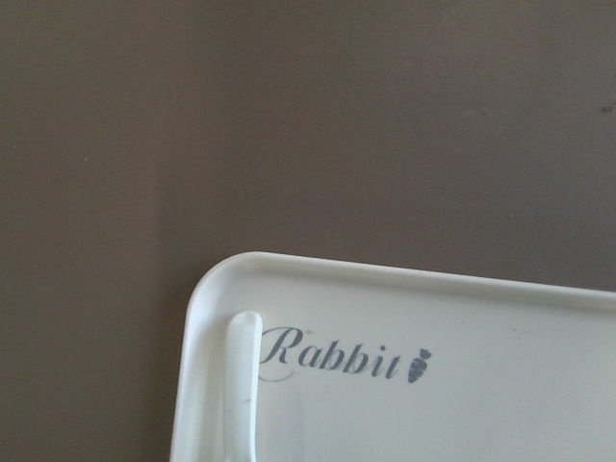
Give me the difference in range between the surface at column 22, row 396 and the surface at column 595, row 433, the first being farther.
About 4.1 cm.

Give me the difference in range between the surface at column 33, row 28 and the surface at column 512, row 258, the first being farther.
About 3.9 cm.

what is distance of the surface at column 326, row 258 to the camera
About 22.1 cm.

